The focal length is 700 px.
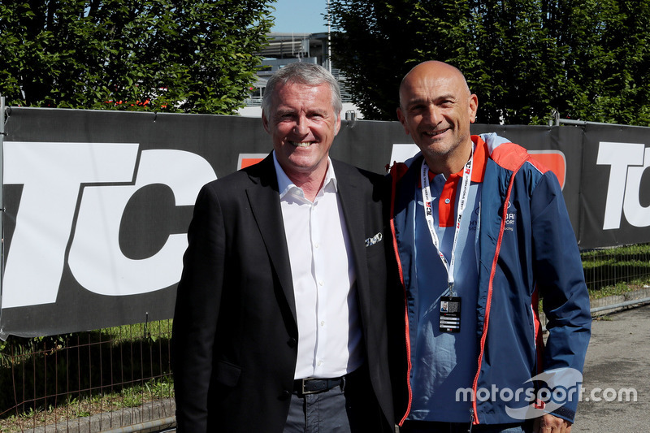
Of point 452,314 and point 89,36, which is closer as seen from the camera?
point 452,314

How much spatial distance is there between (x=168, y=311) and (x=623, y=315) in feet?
23.1

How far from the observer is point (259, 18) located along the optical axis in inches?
333

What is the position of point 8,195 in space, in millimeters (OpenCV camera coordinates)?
(-2132, -142, 4703)

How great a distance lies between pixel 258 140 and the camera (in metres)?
6.05

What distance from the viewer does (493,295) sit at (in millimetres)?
2588

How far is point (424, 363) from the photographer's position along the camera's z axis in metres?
2.67

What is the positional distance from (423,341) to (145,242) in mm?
3234

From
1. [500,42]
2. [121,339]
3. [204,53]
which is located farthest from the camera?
[500,42]

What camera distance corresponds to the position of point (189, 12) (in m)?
7.63

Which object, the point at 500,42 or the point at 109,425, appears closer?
the point at 109,425

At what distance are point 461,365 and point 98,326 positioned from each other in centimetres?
336

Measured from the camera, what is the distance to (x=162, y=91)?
25.2ft

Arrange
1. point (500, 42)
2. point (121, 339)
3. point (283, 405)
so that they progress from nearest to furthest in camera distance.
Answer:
point (283, 405) < point (121, 339) < point (500, 42)

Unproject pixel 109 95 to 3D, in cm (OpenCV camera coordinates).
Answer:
(-222, -125, 719)

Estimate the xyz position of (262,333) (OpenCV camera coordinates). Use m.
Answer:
(-0.23, 0.42, 2.53)

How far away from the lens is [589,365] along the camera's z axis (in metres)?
7.45

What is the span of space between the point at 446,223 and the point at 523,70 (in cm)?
1330

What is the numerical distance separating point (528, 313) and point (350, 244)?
723 millimetres

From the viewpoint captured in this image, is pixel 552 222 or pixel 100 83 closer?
pixel 552 222

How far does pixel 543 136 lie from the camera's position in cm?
862

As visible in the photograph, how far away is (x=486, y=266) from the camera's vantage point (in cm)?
258

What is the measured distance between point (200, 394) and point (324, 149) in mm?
1033
